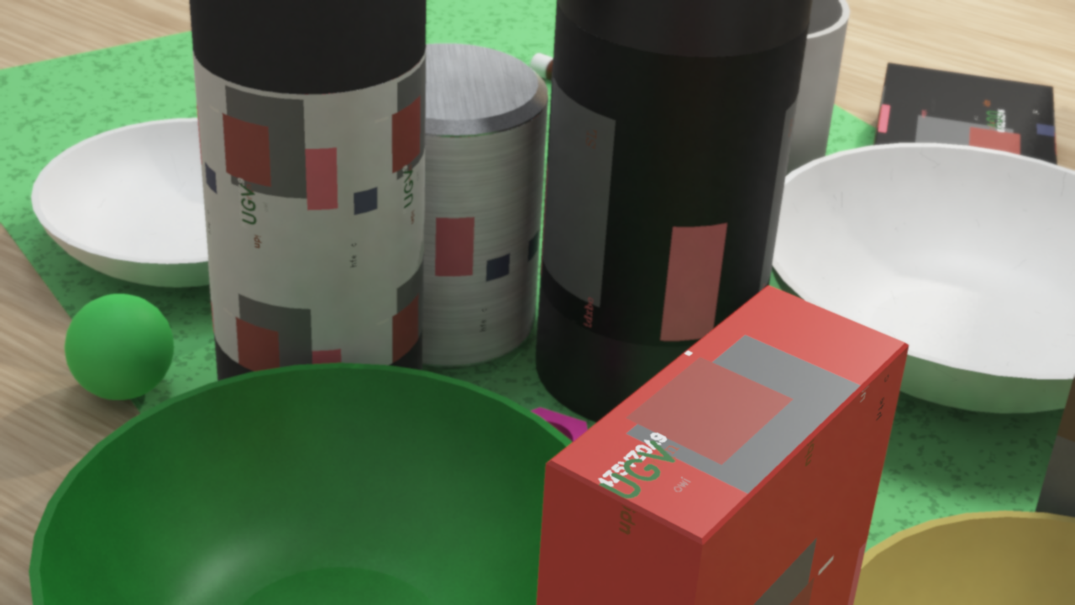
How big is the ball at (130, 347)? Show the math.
Physical span ≈ 3.9 cm
Opposite edges: (64, 347), (173, 347)
Span in the image = 173 - 64 = 109 px
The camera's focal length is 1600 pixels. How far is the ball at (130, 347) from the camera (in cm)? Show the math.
Distance = focal length * physical span / span in the image = 1600 * 3.9 / 109 = 57.2 cm
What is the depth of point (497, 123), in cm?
57.7
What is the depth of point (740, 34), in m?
0.519
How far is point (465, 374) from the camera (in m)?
0.631
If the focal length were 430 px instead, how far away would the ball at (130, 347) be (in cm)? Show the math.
Distance = focal length * physical span / span in the image = 430 * 3.9 / 109 = 15.4 cm
